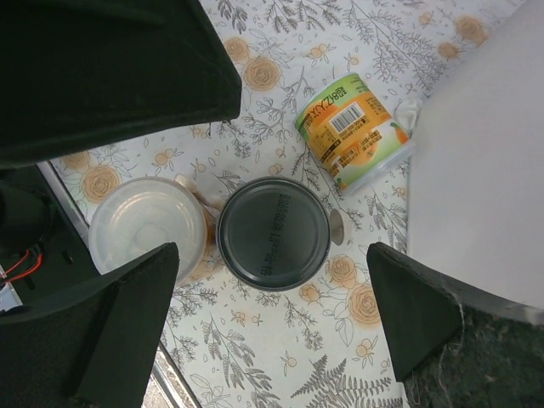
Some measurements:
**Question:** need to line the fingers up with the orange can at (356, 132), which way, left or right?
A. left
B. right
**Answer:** B.

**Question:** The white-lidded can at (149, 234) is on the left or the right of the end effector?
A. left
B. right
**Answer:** A.

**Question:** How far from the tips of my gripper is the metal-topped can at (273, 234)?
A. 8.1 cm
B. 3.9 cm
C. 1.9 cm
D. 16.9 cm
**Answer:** B.

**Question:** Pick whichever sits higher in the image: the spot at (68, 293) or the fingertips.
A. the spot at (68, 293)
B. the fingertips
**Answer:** B.

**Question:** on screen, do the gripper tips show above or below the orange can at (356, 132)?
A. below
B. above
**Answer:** A.

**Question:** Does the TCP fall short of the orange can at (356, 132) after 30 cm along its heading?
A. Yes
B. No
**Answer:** B.

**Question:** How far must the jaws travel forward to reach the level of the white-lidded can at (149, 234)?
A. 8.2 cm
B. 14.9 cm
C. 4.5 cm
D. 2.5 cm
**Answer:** D.

